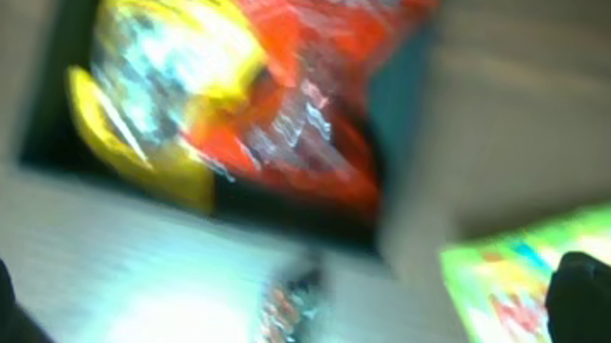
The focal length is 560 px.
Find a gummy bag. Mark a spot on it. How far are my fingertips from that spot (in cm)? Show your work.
Where the fingertips would meet: at (275, 296), depth ≈ 9.5 cm
Gummy bag: at (176, 53), depth ≈ 31.3 cm
Ahead = object depth − fingertip depth = 31.3 − 9.5 = 21.8 cm
Right of the fingertips ≈ -5.6 cm
Down from the fingertips ≈ -5.7 cm
Straight-line distance = √(ahead² + right² + down²) = √(21.8² + (-5.6)² + (-5.7)²) = 23.2 cm
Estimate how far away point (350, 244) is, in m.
0.279
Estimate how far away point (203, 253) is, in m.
0.339
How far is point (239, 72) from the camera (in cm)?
32.4
